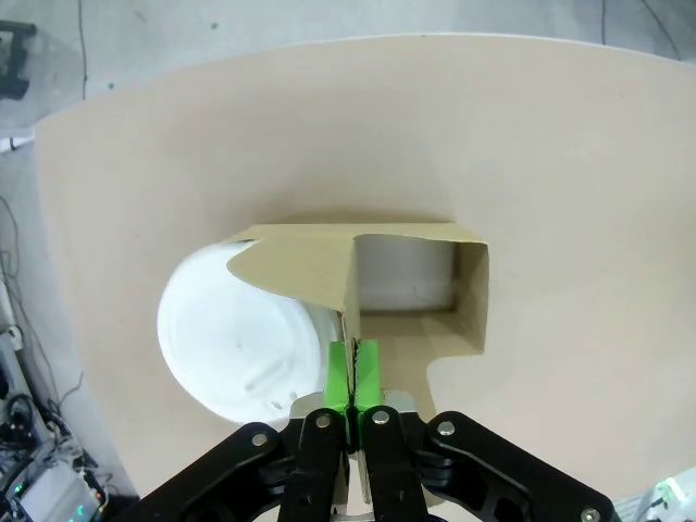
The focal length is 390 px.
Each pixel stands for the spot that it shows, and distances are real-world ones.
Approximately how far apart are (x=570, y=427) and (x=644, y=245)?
0.224 m

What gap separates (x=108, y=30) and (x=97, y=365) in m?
1.280

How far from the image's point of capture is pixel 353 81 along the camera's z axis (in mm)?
310

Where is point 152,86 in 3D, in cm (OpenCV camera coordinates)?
(-18.3, -17.0, 31.3)

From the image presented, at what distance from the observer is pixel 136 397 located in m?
0.392

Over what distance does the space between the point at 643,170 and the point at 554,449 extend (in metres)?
0.332

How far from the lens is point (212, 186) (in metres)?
0.335

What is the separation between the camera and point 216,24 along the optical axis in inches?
40.66

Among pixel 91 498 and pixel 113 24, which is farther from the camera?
pixel 91 498

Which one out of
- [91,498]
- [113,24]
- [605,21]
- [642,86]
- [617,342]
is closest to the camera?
[642,86]

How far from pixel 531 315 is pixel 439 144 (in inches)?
7.31

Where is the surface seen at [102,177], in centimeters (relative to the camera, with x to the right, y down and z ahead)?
(-24.4, -8.9, 33.4)

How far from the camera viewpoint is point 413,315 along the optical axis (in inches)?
14.08

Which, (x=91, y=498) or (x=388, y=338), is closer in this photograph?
(x=388, y=338)

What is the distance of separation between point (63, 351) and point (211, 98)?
5.093 ft

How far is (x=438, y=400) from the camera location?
0.378 m

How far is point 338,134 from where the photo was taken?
1.056 ft

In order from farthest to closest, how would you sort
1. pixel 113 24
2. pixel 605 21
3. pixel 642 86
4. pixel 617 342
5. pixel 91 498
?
pixel 91 498 > pixel 113 24 > pixel 605 21 > pixel 617 342 > pixel 642 86

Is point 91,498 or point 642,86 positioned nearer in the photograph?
point 642,86

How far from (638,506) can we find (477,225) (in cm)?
78.1

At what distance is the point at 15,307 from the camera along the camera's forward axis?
4.222 ft

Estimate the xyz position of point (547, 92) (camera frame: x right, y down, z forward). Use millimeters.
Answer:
(183, -159, 305)

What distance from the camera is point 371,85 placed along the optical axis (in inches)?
12.24
